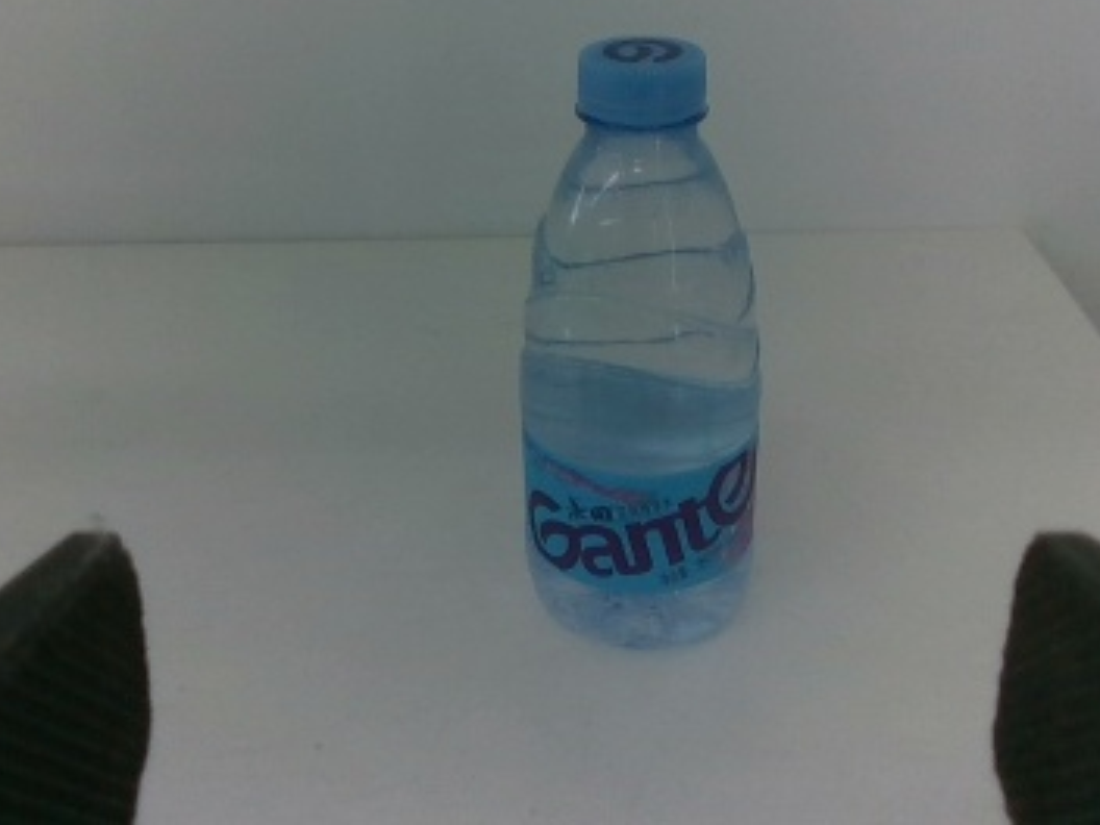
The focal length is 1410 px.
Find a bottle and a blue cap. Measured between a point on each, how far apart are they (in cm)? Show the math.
Bottle: pixel (642, 382), depth ≈ 35.8 cm
Blue cap: pixel (642, 73), depth ≈ 33.6 cm
Gap in the image plane ≈ 7.5 cm
Depth gap = 35.8 − 33.6 = 2.2 cm
Distance = √(gap in the image plane² + depth gap²) = √(7.5² + 2.2²) = 7.8 cm
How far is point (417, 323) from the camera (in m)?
0.583
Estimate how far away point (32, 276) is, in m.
0.634
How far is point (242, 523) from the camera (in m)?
0.453
